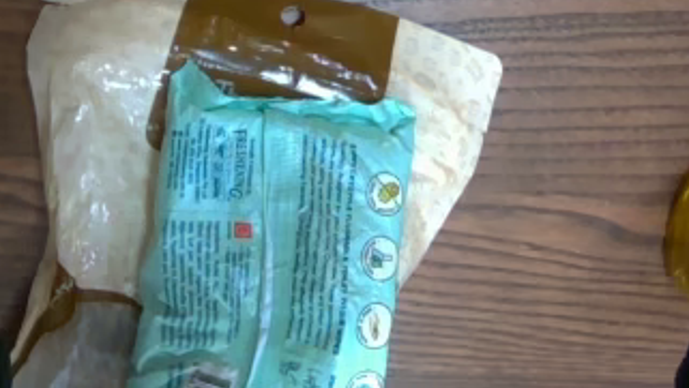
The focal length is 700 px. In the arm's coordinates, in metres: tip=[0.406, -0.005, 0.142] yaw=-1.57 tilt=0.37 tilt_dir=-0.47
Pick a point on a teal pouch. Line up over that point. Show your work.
Teal pouch: pixel (284, 170)
Going straight down, the gripper lands at: (263, 187)
Gap right in the picture: about 0.006 m
Gap up in the picture: about 0.004 m
Picture right, in the arm's axes = (cos(yaw), sin(yaw)) = (cos(-1.57), sin(-1.57)) = (0.001, -1.000)
Picture up, in the arm's axes = (-sin(yaw), cos(yaw)) = (1.000, 0.001)
Move = gap right * picture right + gap up * picture up = 0.006 * (0.001, -1.000) + 0.004 * (1.000, 0.001) = (0.004, -0.006) m
Goal = tip + move = (0.406, -0.005) + (0.004, -0.006) = (0.410, -0.011) m
Distance to move = sqrt(0.004^2 + (-0.006)^2) = 0.007 m
Already lined up (within 0.02 m)? 0.007 < 0.02, so yes
